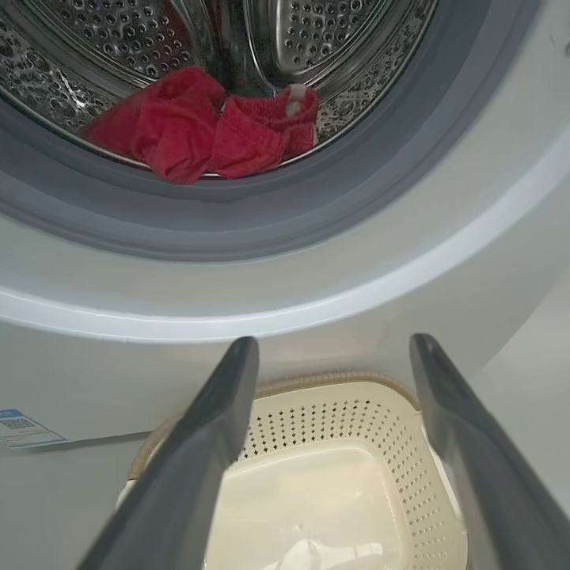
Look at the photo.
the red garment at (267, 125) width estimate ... 7.7cm.
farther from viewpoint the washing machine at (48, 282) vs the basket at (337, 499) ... The basket.
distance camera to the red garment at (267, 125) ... 28.9cm.
